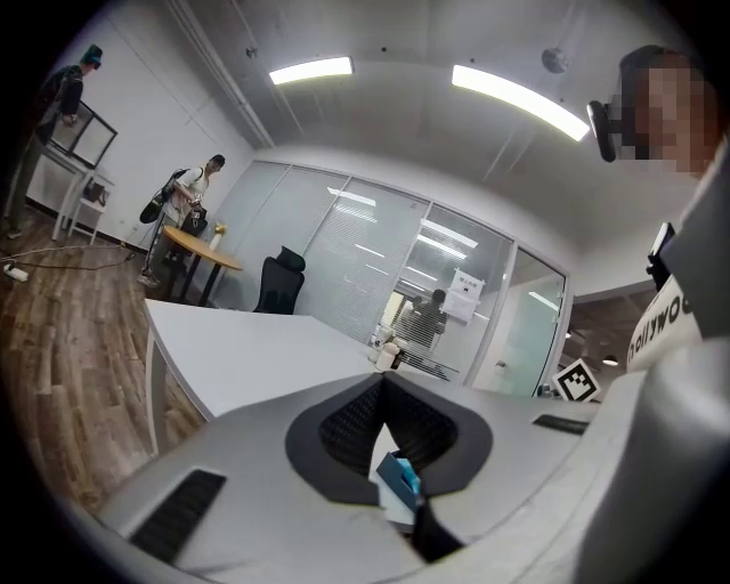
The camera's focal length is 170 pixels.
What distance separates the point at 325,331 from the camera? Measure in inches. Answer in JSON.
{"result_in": 37.1}
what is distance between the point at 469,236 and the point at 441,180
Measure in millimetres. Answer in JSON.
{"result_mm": 832}
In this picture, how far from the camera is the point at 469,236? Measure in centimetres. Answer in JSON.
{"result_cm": 171.9}
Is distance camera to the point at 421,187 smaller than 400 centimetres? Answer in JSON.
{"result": true}
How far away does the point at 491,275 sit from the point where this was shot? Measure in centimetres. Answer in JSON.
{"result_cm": 161.9}
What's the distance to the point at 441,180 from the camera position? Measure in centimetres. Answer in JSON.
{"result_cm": 188.4}
